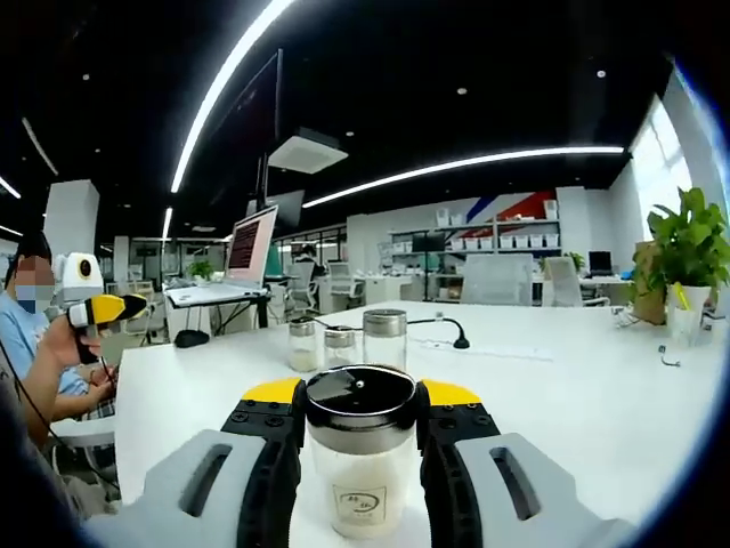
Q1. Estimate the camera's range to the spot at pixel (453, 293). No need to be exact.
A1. roughly 4.92 metres

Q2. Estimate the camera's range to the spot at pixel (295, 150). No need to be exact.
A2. roughly 2.86 metres

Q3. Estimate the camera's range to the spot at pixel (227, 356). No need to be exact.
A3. roughly 0.43 metres

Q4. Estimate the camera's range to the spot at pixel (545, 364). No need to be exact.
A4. roughly 0.31 metres

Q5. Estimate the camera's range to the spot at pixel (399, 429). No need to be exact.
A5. roughly 0.08 metres

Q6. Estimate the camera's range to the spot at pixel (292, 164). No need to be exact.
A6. roughly 3.29 metres

